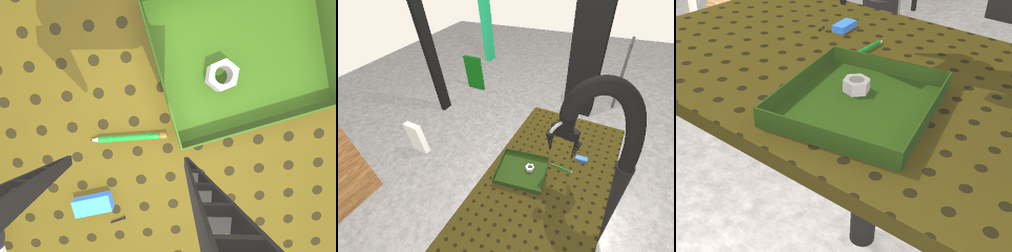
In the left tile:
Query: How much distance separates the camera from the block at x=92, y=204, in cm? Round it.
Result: It's 26cm away.
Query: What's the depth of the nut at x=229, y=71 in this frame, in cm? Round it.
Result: 24cm from the camera.
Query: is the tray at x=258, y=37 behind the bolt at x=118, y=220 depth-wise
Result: no
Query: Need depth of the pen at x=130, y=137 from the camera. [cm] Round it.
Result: About 25cm from the camera.
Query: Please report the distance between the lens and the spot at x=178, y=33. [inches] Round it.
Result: That's 9in.
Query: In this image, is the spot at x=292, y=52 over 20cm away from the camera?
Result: yes
